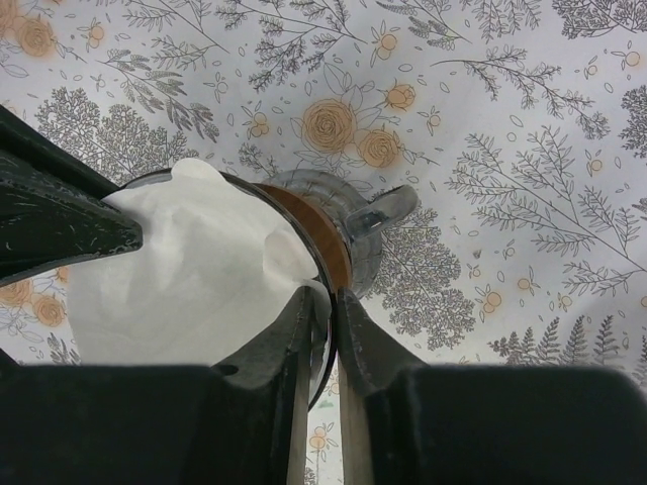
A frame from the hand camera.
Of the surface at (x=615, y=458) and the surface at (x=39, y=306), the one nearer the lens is the surface at (x=615, y=458).
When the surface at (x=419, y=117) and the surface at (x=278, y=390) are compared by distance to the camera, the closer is the surface at (x=278, y=390).
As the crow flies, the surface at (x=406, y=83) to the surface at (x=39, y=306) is 353 mm.
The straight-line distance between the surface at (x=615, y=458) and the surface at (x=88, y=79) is 375 mm.
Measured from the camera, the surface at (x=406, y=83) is 281 mm away.
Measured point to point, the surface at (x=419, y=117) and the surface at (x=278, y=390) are 253 mm apart.
